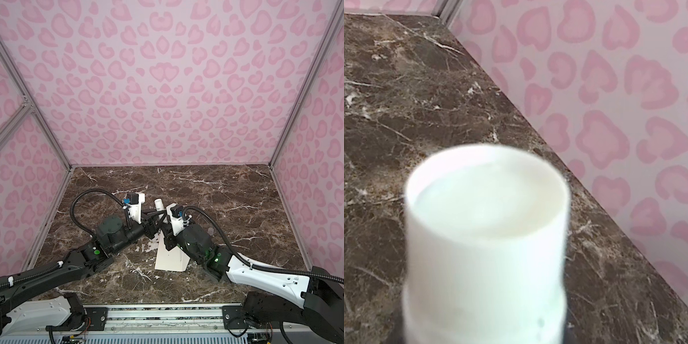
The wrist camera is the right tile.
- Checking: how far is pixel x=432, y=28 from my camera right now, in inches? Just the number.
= 29.8
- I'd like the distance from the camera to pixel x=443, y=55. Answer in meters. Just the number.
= 0.713
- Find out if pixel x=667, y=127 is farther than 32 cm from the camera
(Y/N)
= Y
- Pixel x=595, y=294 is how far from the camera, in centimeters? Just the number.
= 56.6
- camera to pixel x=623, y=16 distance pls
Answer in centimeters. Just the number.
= 68.2
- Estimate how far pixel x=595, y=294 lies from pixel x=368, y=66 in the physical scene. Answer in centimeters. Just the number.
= 39.3
